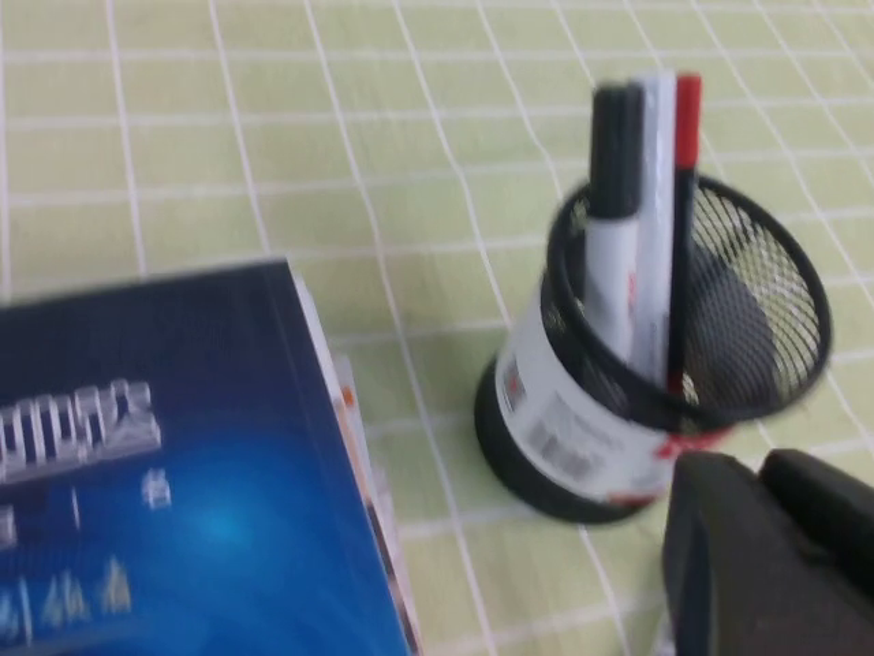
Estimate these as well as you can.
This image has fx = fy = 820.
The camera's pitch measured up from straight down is 35 deg.
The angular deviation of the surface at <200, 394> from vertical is 88 deg.
